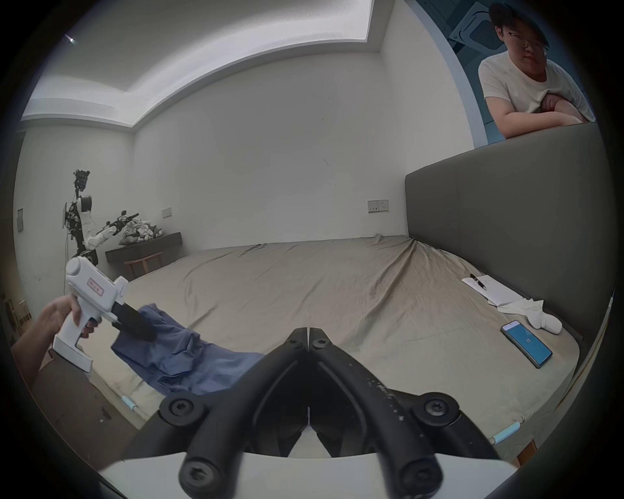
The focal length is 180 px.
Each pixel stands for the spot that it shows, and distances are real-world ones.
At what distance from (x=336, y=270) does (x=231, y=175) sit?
1.317 m

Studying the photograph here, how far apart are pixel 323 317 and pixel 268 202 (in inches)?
49.37

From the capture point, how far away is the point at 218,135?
4.584 ft

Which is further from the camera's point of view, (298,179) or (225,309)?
(298,179)

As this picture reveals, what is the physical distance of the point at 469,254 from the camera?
62.3cm

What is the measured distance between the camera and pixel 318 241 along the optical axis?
4.860 ft

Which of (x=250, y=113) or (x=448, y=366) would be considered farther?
(x=250, y=113)

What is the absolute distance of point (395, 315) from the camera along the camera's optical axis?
434 millimetres

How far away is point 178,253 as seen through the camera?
175.1 cm

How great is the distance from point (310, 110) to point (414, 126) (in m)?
0.908

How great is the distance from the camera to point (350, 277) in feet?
2.380

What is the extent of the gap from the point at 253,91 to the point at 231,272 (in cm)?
165.8

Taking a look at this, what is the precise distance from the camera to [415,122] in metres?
1.185

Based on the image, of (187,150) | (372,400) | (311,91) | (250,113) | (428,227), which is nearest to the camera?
(372,400)

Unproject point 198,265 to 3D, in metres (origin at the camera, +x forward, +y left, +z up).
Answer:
(1.117, 0.782, -0.110)

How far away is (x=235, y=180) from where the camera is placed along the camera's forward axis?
149.4 centimetres

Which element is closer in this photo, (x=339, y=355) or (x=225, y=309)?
(x=339, y=355)

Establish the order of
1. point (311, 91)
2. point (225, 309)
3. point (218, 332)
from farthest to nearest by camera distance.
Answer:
point (311, 91), point (225, 309), point (218, 332)

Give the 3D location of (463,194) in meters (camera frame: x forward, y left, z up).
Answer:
(0.605, -0.663, 0.243)

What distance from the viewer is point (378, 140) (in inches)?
50.58

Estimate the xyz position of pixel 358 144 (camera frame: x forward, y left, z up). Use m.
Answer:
(1.314, -0.381, 0.863)

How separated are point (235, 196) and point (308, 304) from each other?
135.5cm

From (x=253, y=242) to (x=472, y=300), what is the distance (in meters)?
1.592
